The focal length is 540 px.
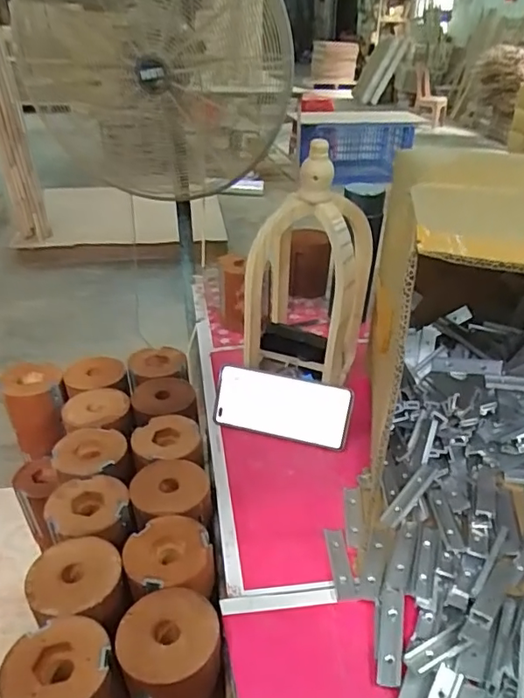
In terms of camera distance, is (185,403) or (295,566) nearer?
(295,566)

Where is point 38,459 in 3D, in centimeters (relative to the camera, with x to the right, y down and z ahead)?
(-29.5, 14.8, 71.1)

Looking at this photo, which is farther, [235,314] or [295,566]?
[235,314]

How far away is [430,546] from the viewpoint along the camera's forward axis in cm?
48.4

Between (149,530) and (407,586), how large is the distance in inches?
9.41

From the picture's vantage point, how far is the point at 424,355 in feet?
2.26

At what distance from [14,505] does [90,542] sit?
1.617ft

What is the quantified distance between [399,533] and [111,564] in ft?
0.89

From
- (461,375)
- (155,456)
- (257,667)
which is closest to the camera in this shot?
(257,667)

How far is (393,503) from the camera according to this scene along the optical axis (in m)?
0.53

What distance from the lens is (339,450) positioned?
2.069 ft

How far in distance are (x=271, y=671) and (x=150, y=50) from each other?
3.938 feet

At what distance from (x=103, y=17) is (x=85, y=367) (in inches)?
31.89

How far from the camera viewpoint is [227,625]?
0.44 m

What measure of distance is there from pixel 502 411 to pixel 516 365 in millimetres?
68

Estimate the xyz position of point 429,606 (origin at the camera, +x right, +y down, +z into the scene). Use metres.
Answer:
(0.143, 0.222, 0.439)

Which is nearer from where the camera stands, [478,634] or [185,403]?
[478,634]

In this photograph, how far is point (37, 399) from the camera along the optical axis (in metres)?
0.70

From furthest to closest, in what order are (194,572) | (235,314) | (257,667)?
1. (235,314)
2. (194,572)
3. (257,667)

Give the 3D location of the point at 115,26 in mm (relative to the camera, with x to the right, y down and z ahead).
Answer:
(-291, -639, 1168)

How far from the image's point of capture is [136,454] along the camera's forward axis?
1.925 ft

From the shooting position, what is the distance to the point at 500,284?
661 millimetres

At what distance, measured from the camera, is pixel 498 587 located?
17.71 inches
